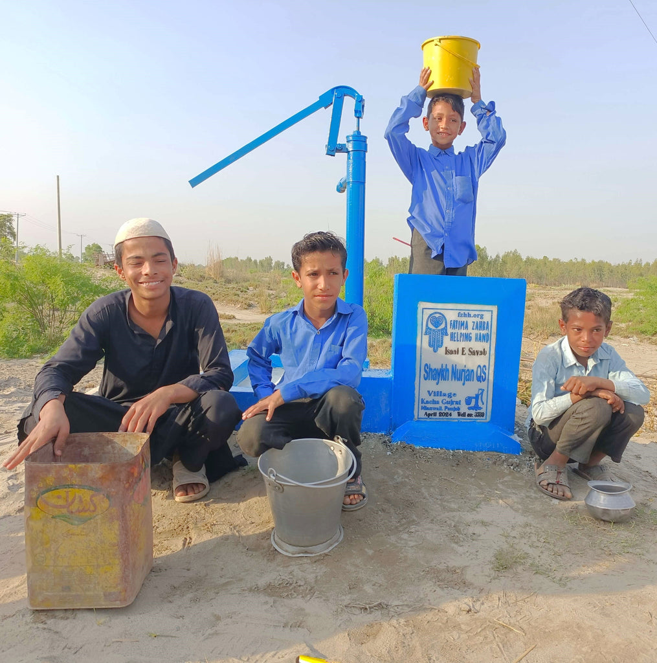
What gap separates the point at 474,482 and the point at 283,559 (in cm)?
127

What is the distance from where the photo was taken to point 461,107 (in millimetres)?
3330

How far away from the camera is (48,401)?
2043 millimetres

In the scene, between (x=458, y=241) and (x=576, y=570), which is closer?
(x=576, y=570)

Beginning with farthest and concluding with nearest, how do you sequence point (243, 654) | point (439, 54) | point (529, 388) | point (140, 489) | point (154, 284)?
point (529, 388) → point (439, 54) → point (154, 284) → point (140, 489) → point (243, 654)

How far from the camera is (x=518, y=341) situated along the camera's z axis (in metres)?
3.21

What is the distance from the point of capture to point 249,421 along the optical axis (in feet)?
7.57

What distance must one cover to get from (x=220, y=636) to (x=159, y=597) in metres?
0.33

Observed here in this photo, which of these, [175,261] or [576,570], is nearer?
[576,570]

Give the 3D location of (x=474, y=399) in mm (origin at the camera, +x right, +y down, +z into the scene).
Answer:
(950, 446, 3225)

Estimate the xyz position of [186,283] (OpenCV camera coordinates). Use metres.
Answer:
(-5.72, -1.95, 19.95)

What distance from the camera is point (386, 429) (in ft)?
10.8

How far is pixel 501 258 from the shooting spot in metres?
33.0

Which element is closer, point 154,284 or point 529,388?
point 154,284

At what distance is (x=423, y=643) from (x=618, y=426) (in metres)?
1.70

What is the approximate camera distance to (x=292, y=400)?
92.4 inches

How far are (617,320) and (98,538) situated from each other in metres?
11.0

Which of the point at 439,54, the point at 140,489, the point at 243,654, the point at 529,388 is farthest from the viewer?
the point at 529,388

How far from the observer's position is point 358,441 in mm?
2387

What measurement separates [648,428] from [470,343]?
6.43 feet

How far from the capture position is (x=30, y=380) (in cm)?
549

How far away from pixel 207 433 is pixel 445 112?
8.26ft

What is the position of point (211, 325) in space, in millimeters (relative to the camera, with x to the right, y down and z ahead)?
(-606, -29, 2570)
